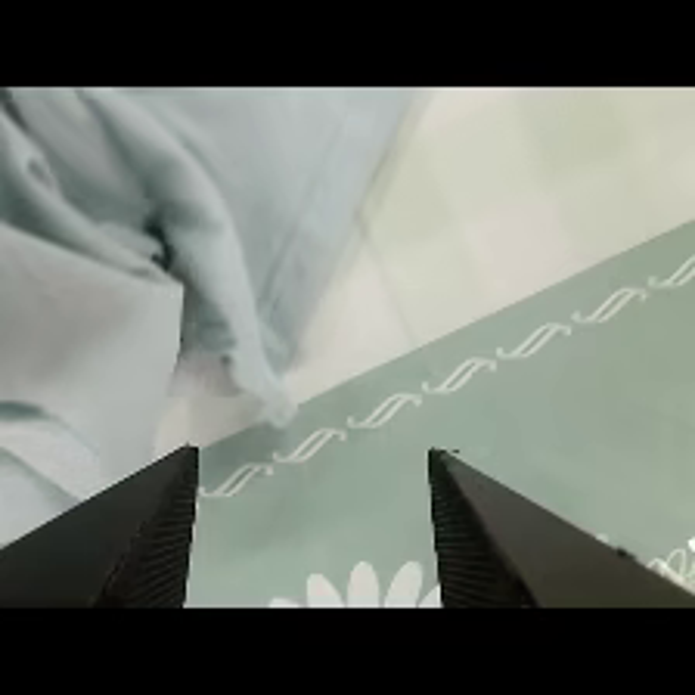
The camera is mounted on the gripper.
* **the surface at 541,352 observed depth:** 31.4 cm
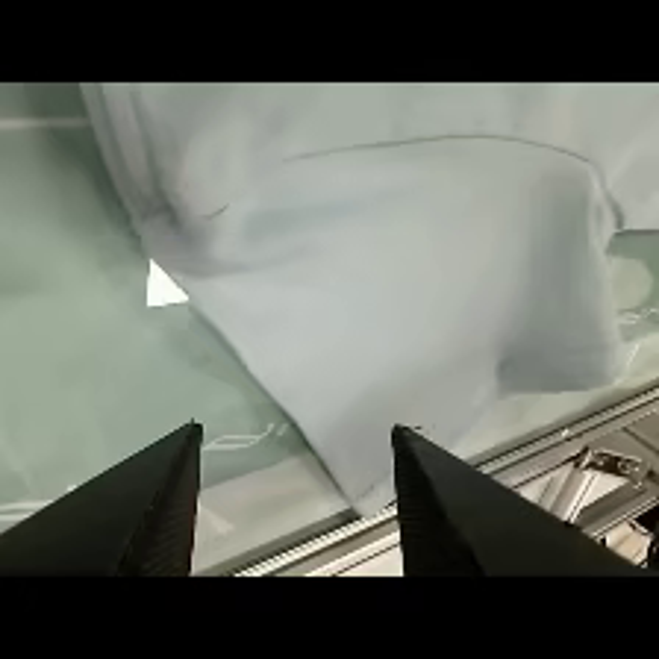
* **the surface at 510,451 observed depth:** 38.7 cm
